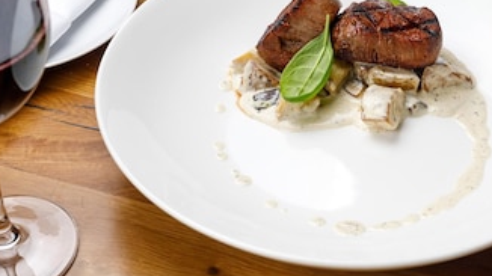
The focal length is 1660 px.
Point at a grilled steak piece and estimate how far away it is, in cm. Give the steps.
Position in the image: (387, 35)
Endpoints: (332, 30), (441, 39)
Apparent size = sqrt((441 - 332)^2 + (39 - 30)^2) = 109 px
True size: about 6.2 cm
Distance = focal length * true size / apparent size = 1660 * 6.2 / 109 = 94.4 cm
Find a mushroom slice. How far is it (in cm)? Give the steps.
Position in the image: (388, 76)
Endpoints: (353, 70), (418, 82)
Apparent size = sqrt((418 - 353)^2 + (82 - 70)^2) = 66 px
True size: about 3.8 cm
Distance = focal length * true size / apparent size = 1660 * 3.8 / 66 = 95.6 cm
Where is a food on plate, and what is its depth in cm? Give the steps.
Position in the image: (347, 64)
Endpoints: (230, 67), (462, 64)
Apparent size = sqrt((462 - 230)^2 + (67 - 64)^2) = 232 px
True size: about 13.3 cm
Distance = focal length * true size / apparent size = 1660 * 13.3 / 232 = 95.2 cm
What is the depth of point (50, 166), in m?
0.95
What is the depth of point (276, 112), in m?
0.94
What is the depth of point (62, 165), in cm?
94.7
